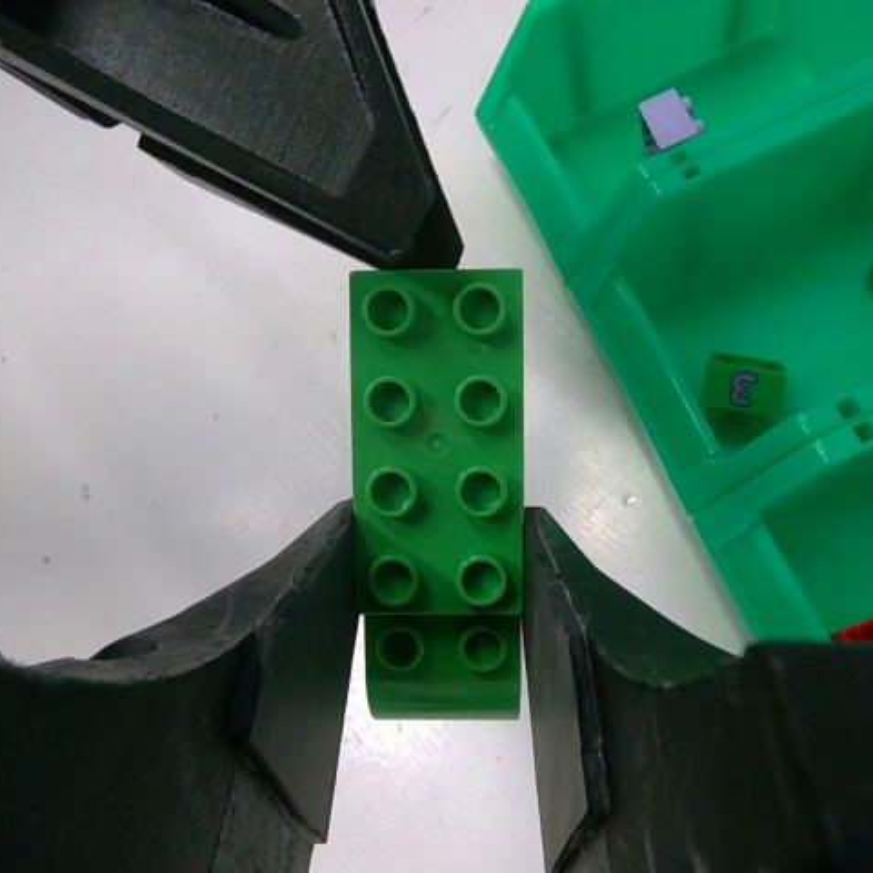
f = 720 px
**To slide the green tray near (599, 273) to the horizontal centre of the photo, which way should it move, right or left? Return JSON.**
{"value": "left"}

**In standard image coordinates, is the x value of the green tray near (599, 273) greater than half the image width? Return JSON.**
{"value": "yes"}

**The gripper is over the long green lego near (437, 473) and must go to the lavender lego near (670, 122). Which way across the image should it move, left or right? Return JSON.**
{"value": "right"}

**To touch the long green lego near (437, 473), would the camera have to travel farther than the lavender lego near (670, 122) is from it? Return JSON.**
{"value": "no"}

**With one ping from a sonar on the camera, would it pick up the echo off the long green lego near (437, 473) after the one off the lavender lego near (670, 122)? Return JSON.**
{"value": "no"}

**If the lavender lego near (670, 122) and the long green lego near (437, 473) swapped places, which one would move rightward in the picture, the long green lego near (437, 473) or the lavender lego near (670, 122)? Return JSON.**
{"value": "the long green lego"}

